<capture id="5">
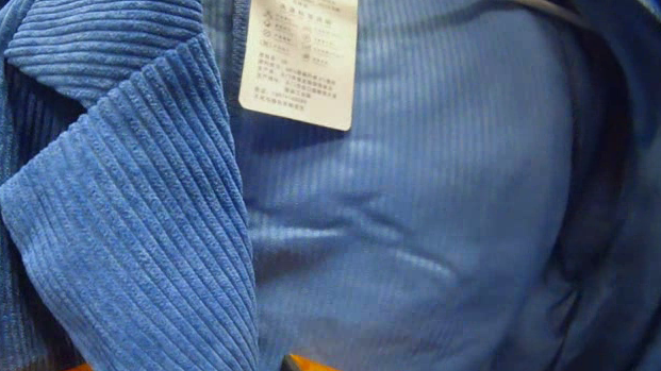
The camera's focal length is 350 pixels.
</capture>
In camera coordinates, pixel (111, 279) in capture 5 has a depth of 0.07 meters.
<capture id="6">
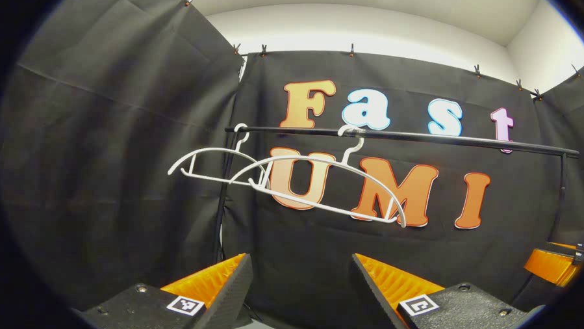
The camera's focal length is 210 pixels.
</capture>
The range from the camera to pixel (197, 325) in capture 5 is 0.08 meters.
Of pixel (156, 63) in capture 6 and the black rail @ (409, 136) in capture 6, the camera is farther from pixel (156, 63) in capture 6.
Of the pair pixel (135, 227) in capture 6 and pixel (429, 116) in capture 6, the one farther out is pixel (429, 116) in capture 6.
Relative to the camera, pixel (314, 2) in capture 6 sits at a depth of 1.60 meters.
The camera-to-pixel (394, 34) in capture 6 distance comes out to 1.32 meters.
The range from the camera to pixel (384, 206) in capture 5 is 0.14 meters.
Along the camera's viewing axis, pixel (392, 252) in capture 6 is 0.77 meters out.
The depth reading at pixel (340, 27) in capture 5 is 0.14 meters.
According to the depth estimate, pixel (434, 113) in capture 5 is 0.15 meters from the camera.
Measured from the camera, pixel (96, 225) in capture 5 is 0.07 meters away.
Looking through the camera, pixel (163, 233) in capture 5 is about 0.07 meters away.
